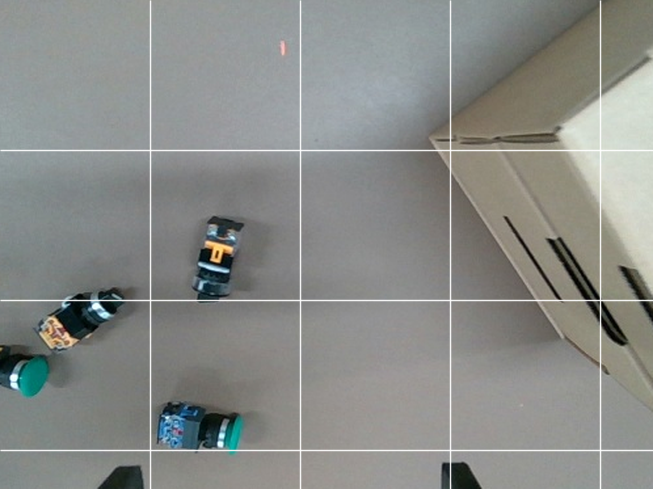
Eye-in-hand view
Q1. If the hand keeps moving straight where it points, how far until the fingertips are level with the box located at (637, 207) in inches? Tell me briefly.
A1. 2.5 inches forward.

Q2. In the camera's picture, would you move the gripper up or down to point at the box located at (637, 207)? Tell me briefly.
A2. Direction: up.

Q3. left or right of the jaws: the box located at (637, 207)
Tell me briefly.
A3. My answer: right.

